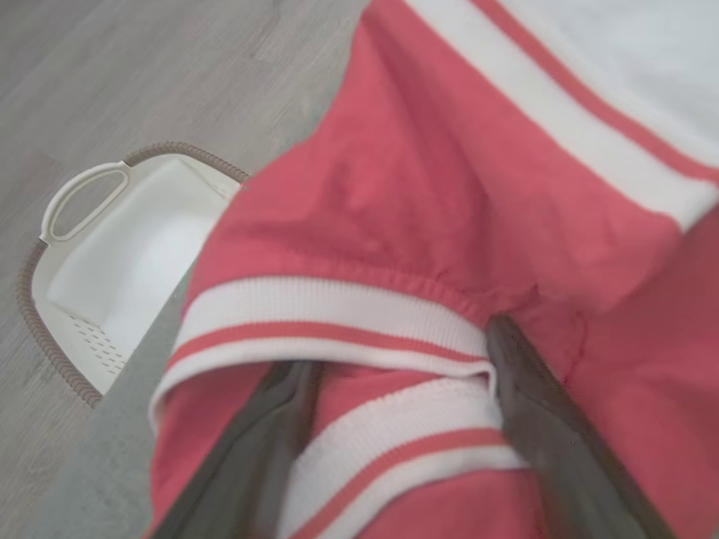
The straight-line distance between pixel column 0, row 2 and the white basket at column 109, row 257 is 105.1 cm.
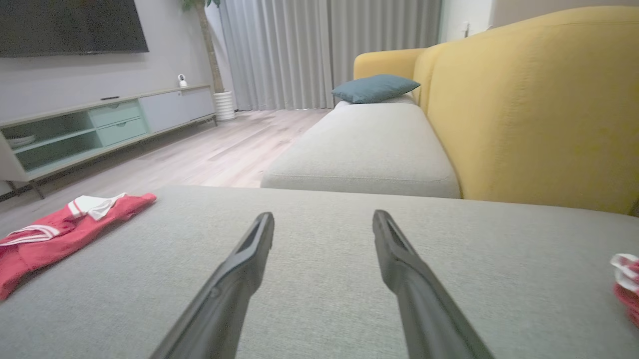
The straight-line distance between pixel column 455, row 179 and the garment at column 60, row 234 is 83.4 cm.
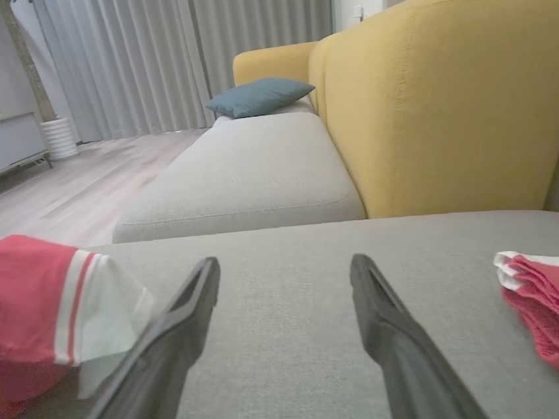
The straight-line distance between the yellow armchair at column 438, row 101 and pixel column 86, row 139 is 437.6 cm.
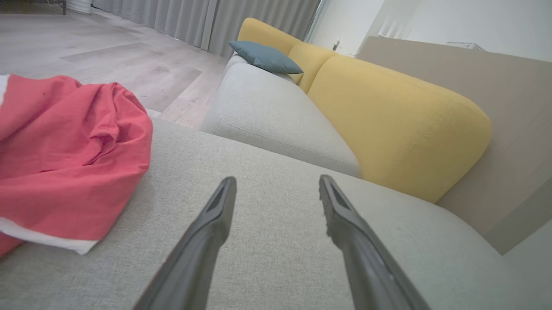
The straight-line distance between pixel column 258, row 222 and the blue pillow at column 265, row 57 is 159.0 cm.
